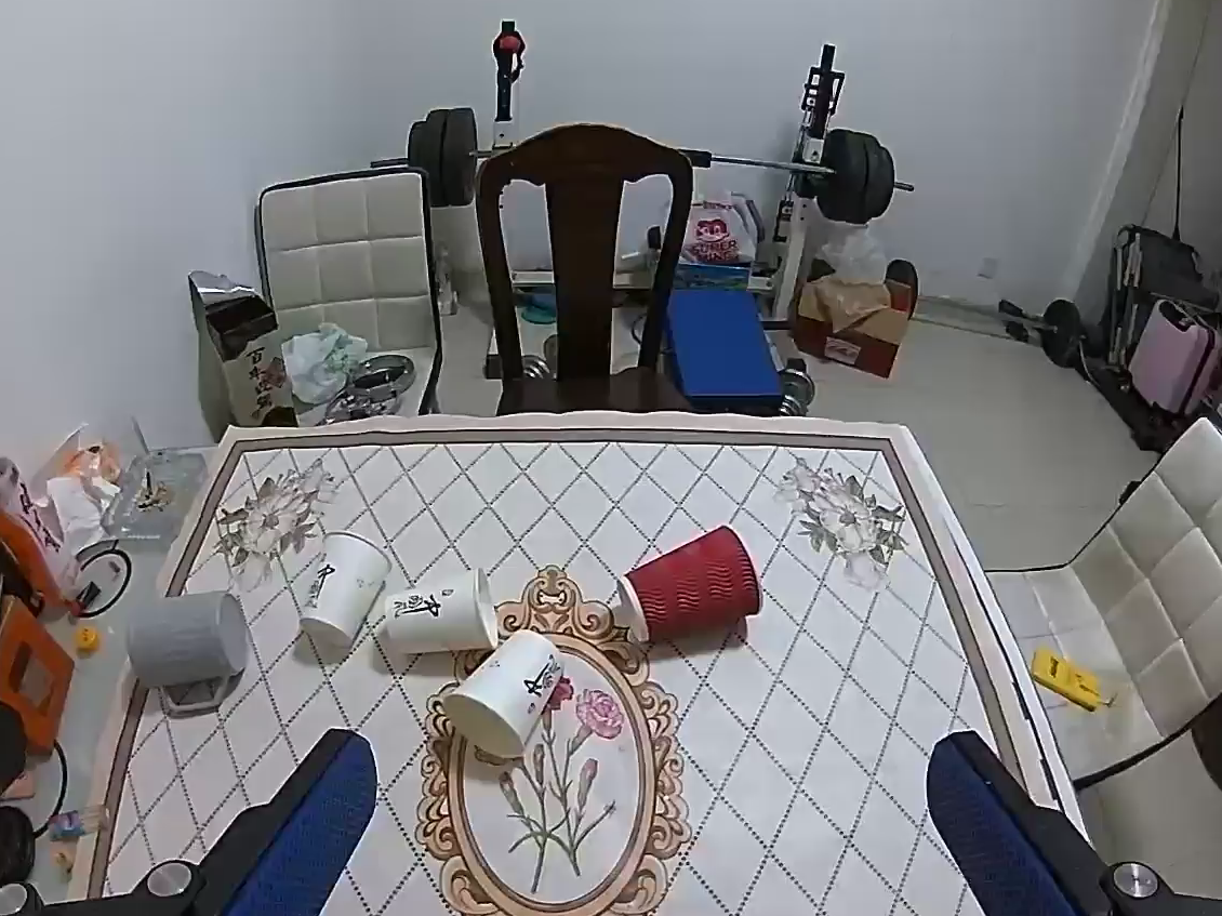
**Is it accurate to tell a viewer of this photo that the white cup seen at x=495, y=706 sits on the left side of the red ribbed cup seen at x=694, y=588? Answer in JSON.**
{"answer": "yes"}

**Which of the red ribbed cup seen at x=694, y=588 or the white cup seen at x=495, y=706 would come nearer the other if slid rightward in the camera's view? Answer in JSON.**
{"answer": "the white cup"}

